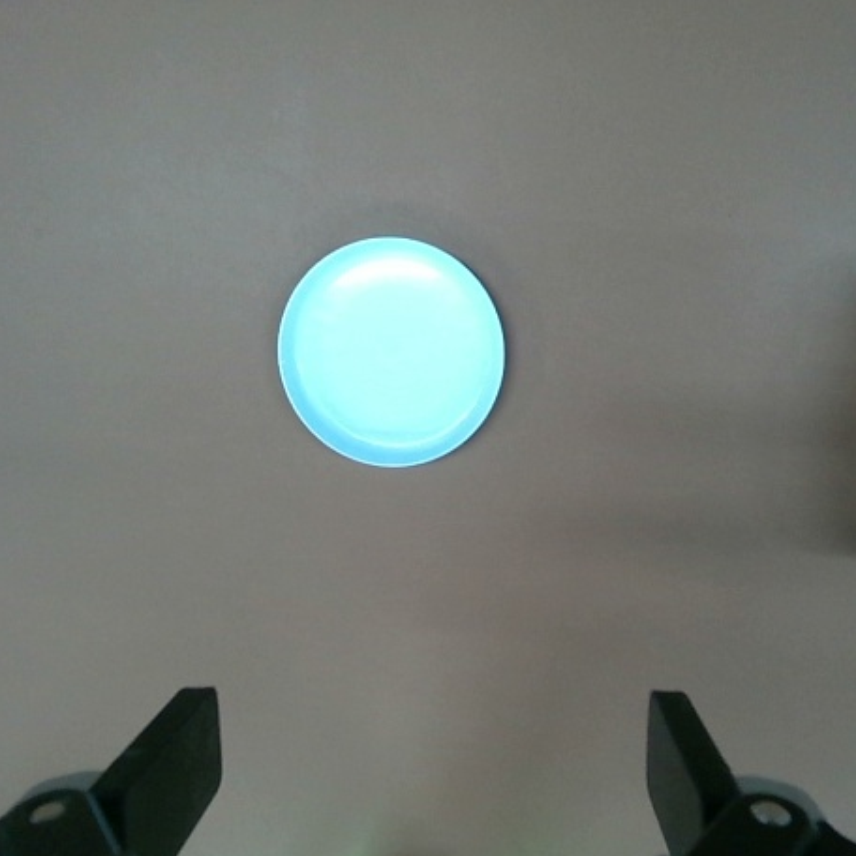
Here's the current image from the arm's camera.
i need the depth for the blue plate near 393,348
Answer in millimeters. I'd say 599 millimeters.
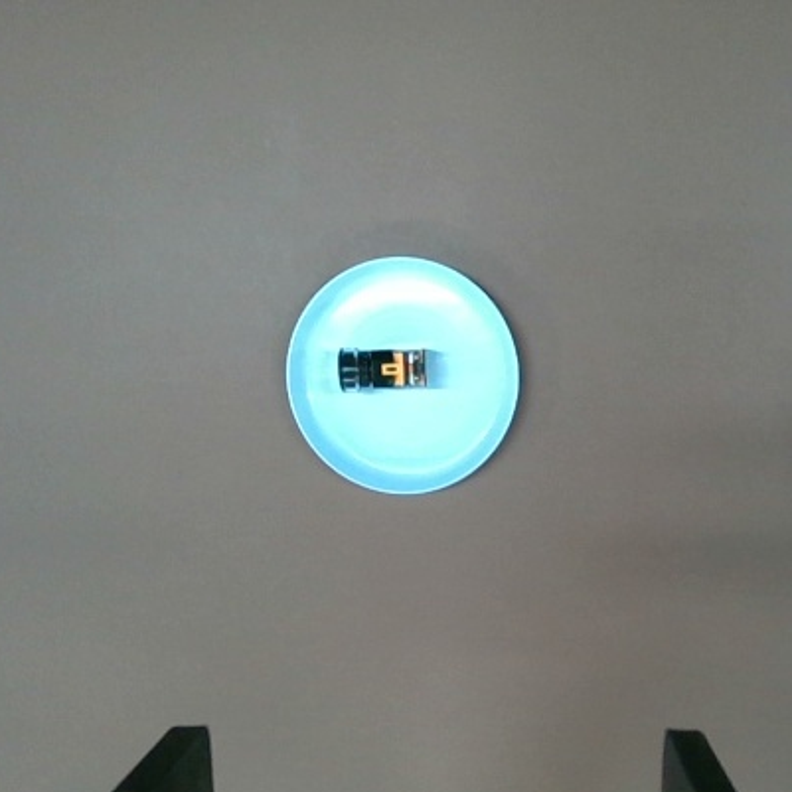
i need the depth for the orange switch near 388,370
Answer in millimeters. I'd say 581 millimeters.
